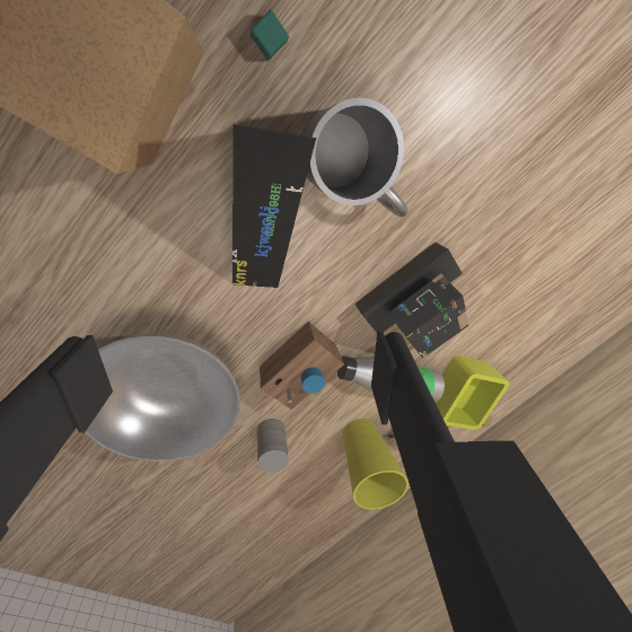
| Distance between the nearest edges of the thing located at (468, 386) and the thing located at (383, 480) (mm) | 83 |
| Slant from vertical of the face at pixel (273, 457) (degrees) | 89 |
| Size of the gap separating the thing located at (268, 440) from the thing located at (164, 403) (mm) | 54 |
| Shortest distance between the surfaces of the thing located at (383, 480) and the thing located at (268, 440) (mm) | 82 |
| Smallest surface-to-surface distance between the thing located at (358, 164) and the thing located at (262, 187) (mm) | 4 |
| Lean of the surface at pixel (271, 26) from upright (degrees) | 90 |
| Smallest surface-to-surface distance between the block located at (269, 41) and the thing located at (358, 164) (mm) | 56 |
